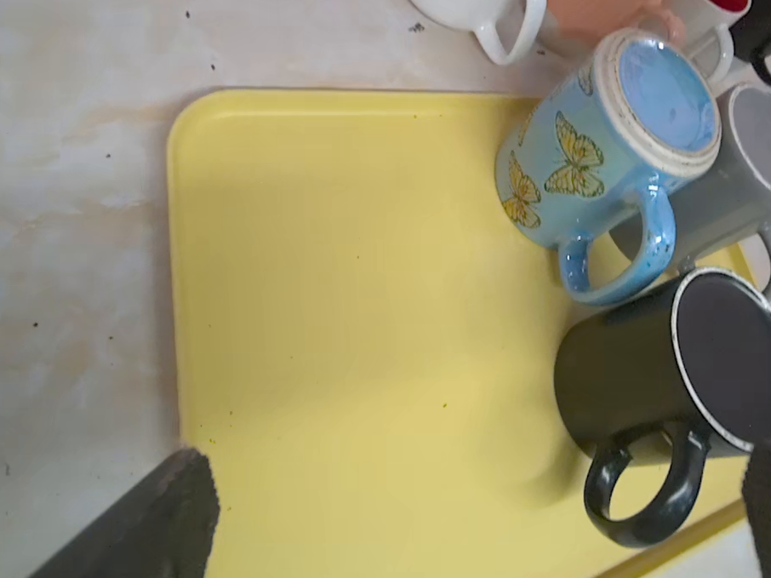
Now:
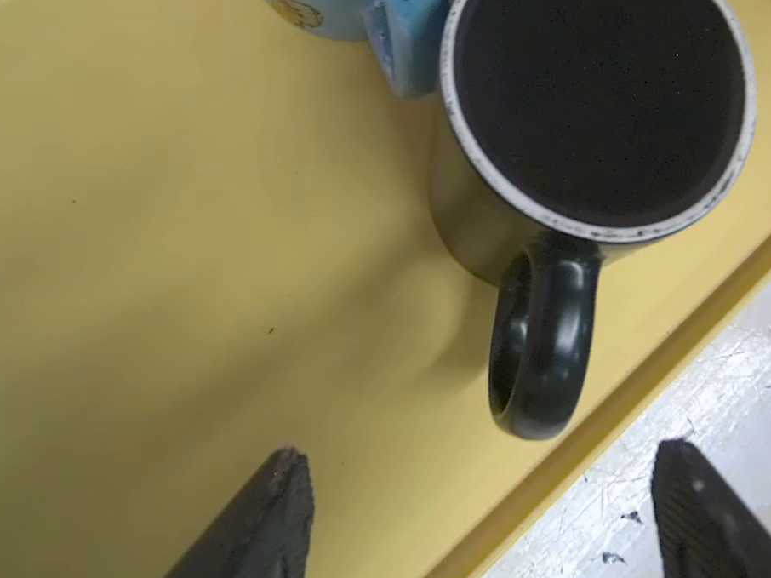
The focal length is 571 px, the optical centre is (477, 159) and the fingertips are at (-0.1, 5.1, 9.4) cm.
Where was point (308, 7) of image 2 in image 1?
[536, 217]
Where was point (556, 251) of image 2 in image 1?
[690, 431]
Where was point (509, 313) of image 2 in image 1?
[600, 465]
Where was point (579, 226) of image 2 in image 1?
[715, 423]
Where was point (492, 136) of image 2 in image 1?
[685, 354]
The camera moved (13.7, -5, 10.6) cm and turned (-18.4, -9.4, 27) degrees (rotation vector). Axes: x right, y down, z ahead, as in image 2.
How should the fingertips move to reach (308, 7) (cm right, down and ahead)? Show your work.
Match in image 1: (536, 217)
Lens distortion: small
Corrected for the turn = (536, 217) rotated by (18.4, 9.4, -27) degrees = (610, -22)
Disparity in x = 610 − 308 = 302 px
Pixels from centre = 610 − 477 = 133 px
Depth = (focal length × move right − pixels from centre × move ahead) / disparity = (571 × 13.7 − 133 × 10.6) / 302 = (7822.7 − 1409.8) / 302 = 6412.9 / 302 = 21.2 cm
Right of the camera ≈ -6.3 cm
Down from the camera ≈ -5.3 cm
From the fingertips = (right, down, depth) − fingertips = (-6.3, -5.3, 21.2) − (-0.1, 5.1, 9.4) = (-6.2, -10.4, 11.8) cm
Would the fingertips close on that exact spot? no
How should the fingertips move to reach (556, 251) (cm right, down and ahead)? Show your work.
Match in image 1: (690, 431)
Lens distortion: small
Corrected for the turn = (690, 431) rotated by (18.4, 9.4, -27) degrees = (846, 103)
Disparity in x = 846 − 556 = 290 px
Pixels from centre = 846 − 477 = 369 px
Depth = (focal length × move right − pixels from centre × move ahead) / disparity = (571 × 13.7 − 369 × 10.6) / 290 = (7822.7 − 3911.4) / 290 = 3911.3 / 290 = 13.5 cm
Right of the camera ≈ 1.9 cm
Down from the camera ≈ 2.0 cm
From the fingertips = (right, down, depth) − fingertips = (1.9, 2.0, 13.5) − (-0.1, 5.1, 9.4) = (2.0, -3.1, 4.1) cm
Would the fingertips close on that exact spot? no
